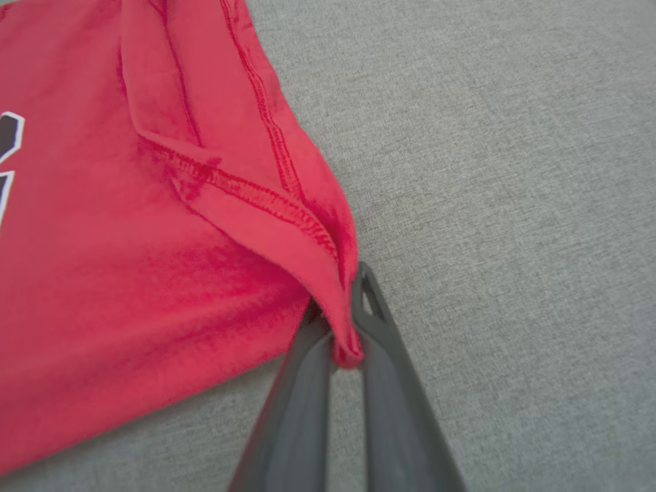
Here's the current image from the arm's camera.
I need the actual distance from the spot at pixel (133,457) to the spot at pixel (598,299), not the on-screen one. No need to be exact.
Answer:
18 centimetres
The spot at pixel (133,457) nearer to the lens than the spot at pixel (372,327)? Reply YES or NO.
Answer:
NO
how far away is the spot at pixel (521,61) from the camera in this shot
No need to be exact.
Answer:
17 centimetres
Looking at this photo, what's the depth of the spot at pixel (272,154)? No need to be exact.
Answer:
15 centimetres
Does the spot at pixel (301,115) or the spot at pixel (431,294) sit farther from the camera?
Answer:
the spot at pixel (301,115)
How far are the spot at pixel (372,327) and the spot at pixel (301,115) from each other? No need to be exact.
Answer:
12 centimetres
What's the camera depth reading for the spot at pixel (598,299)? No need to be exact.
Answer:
12 centimetres
